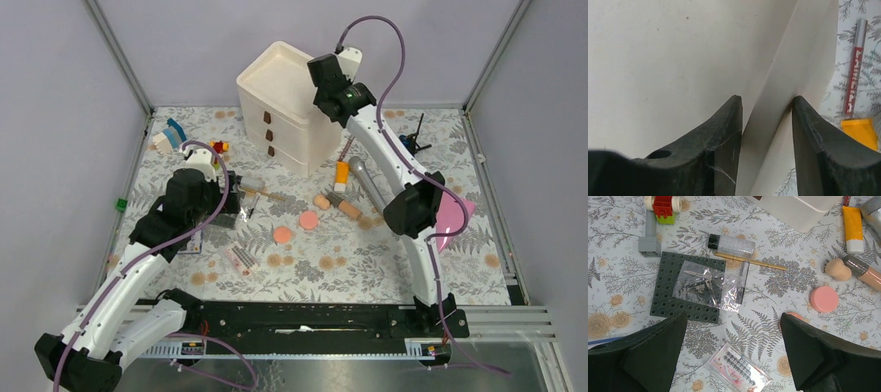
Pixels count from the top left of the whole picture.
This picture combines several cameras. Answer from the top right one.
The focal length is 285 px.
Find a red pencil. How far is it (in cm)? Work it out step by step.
Position in the image: (855, 67)
Edge pixels: (847, 118), (862, 18)
Apparent size = sqrt((862 - 847)^2 + (118 - 18)^2) = 101 px
True size ≈ 13.7 cm
Depth = focal length * true size / apparent size = 285 * 13.7 / 101 = 38.7 cm
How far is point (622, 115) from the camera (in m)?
0.186
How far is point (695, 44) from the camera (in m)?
0.187
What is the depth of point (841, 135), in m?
0.091
